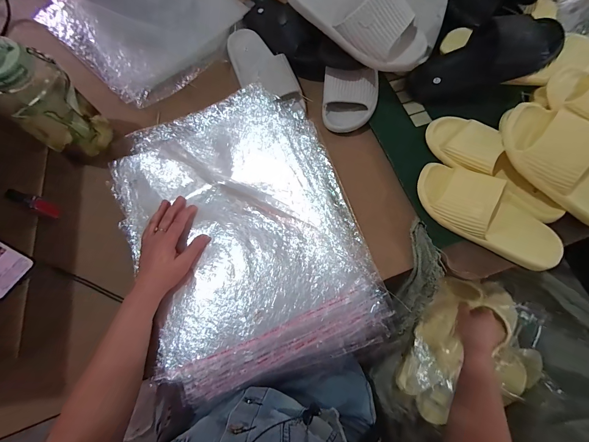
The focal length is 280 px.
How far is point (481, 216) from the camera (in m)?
0.443
